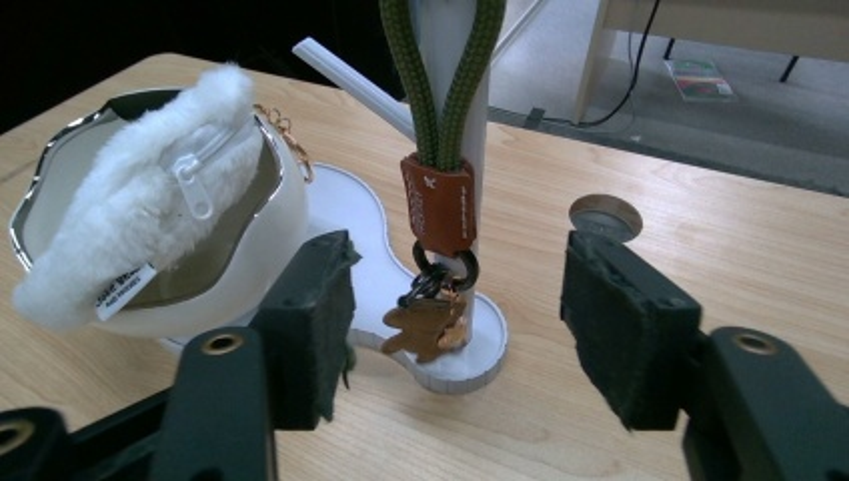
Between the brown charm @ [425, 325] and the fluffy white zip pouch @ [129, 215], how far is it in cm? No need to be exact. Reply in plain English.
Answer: They're about 12 cm apart.
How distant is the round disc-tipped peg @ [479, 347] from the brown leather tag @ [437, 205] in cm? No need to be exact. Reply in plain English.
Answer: Straight line: 12 cm.
